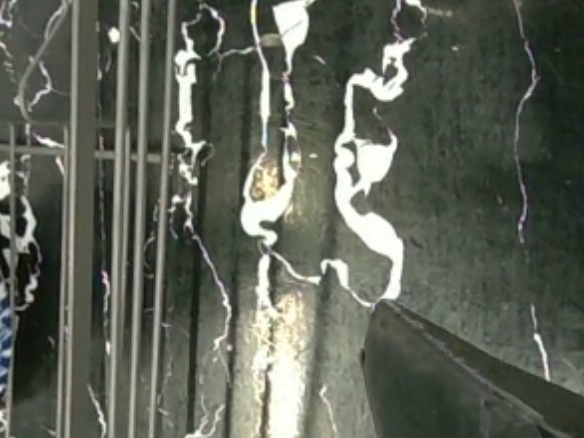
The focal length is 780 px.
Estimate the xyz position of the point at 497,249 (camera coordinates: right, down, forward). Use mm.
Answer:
(71, 11, 289)

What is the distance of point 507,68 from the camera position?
282 mm

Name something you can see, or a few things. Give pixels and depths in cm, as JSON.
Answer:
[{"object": "rack", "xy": [100, 128], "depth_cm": 33.8}]

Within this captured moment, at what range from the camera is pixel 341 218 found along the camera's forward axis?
1.005 ft

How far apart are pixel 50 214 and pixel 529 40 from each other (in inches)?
8.35

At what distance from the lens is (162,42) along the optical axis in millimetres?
324

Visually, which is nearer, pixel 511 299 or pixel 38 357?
pixel 511 299

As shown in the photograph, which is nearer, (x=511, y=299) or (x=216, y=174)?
(x=511, y=299)

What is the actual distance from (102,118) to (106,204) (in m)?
0.04

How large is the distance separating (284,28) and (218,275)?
0.10 metres

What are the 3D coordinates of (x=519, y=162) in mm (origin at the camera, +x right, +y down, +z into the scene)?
(77, -20, 284)

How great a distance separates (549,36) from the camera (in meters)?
0.28

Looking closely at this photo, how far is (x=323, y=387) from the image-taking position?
0.32 meters

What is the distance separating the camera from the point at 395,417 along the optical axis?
133mm

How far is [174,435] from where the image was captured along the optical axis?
1.119ft

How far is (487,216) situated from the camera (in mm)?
289

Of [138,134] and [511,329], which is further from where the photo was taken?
[138,134]

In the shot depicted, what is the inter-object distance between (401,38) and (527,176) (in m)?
0.07
